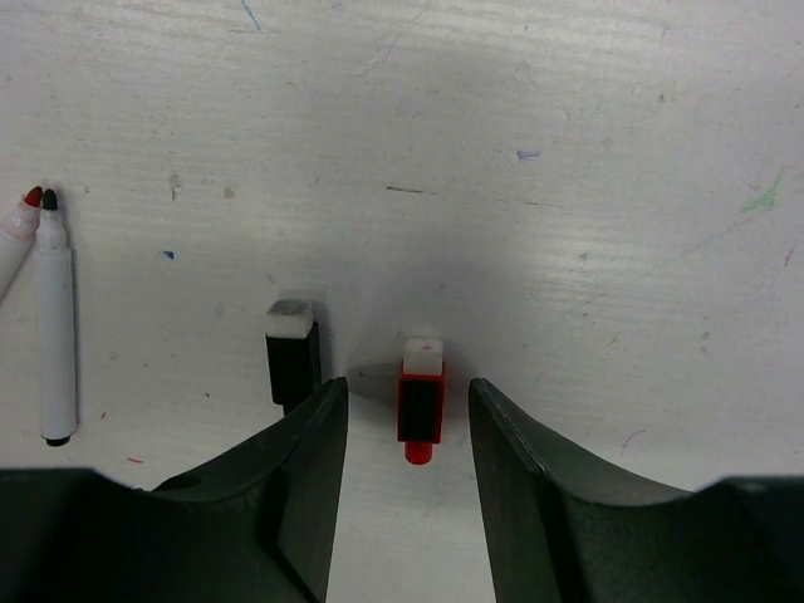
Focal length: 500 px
(1) Quick check: fingertips to the pen at (52, 250), along the approach axis, how far? [millimeters]
Solution: 20
(2) In which direction and by how much should the end effector translate sideways to align with the pen at (52, 250)? [millimeters] Positive means left.
Solution: +102
(3) Find the depth of the small red plastic cap at (417, 451). [millimeters]
Solution: 154
